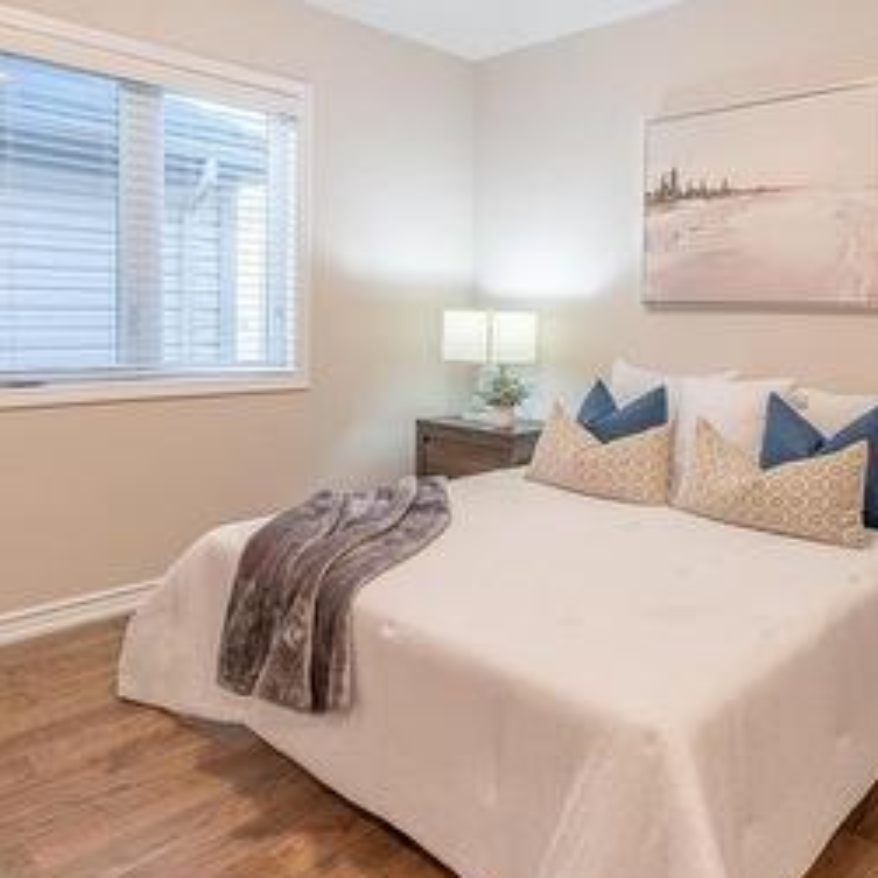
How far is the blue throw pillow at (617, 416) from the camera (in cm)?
268.6
